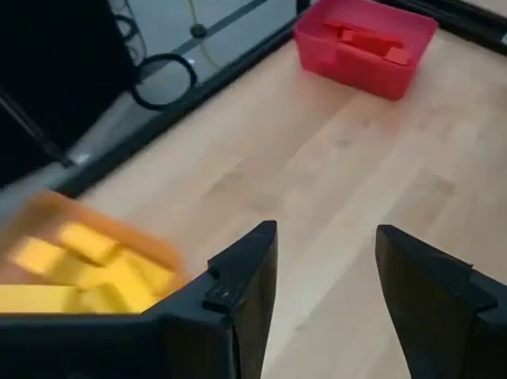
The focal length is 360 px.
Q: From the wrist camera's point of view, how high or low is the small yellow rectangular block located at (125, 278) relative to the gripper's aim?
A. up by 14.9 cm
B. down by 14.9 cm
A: B.
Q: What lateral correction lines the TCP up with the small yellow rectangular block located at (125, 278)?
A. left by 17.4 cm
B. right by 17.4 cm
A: A.
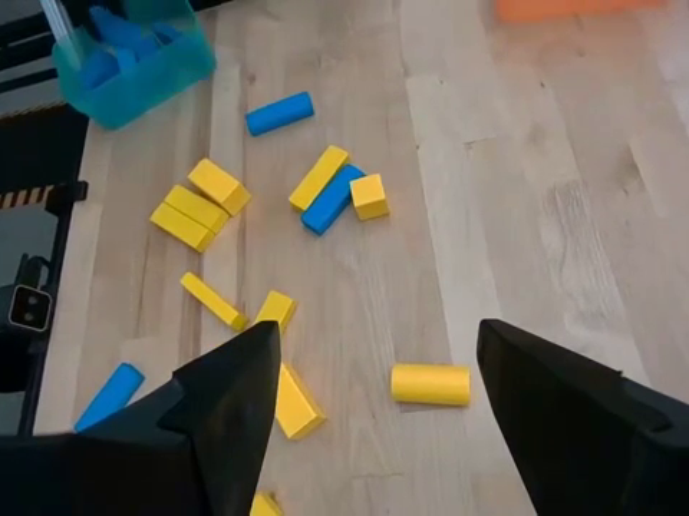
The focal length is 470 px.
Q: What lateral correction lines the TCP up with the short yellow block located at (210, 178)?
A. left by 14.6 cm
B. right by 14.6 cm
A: A.
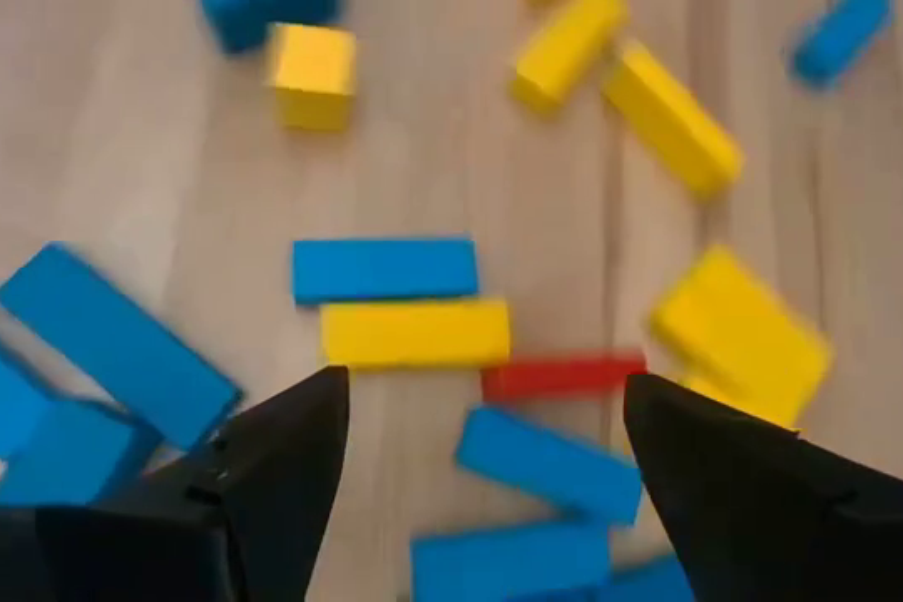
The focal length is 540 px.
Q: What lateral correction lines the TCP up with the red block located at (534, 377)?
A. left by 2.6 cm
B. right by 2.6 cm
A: B.
